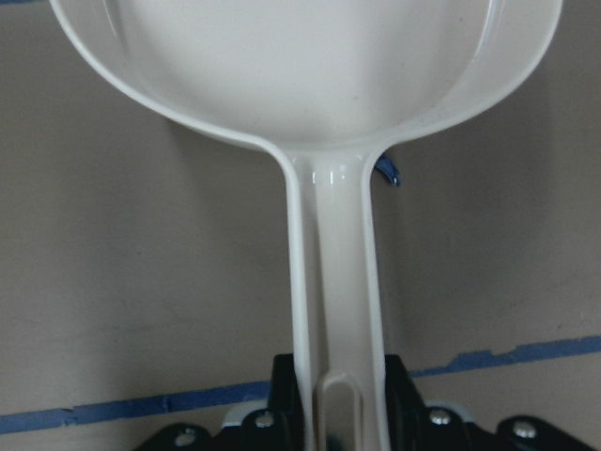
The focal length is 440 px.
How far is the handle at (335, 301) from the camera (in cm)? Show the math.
Real span ≈ 2.9 cm
Endpoints: (292, 304), (379, 299)
Apparent span = √((379 - 292)² + (304 - 299)²) = 87 px
Distance = focal length × real span / apparent span = 440 × 2.9 / 87 = 14.7 cm
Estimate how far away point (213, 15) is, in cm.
21.9
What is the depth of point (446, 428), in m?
0.107
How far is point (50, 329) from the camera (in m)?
0.238
